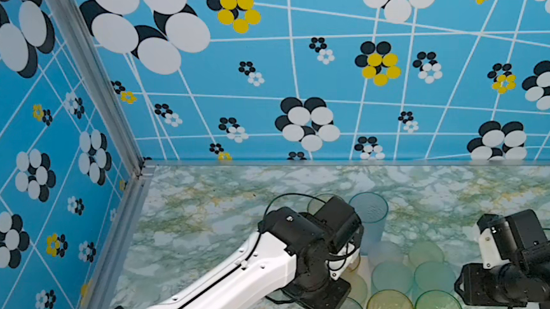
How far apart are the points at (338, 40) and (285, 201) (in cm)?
39.6
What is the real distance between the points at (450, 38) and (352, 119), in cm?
30.1
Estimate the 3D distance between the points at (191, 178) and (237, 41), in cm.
38.5
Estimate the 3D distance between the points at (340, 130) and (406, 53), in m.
0.265
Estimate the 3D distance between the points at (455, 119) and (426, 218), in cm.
25.8
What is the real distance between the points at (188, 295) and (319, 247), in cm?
16.9
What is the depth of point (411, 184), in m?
1.189
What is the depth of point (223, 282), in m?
0.507
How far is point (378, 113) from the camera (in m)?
1.153
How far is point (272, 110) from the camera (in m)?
1.152
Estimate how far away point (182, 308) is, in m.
0.477
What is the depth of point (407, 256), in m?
0.959
